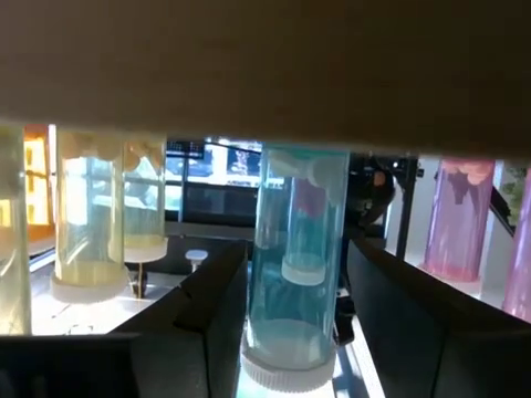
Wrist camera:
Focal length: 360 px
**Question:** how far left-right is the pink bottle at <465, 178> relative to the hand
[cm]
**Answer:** right 7.4 cm

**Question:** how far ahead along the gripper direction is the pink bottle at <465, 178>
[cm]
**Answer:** 5.6 cm

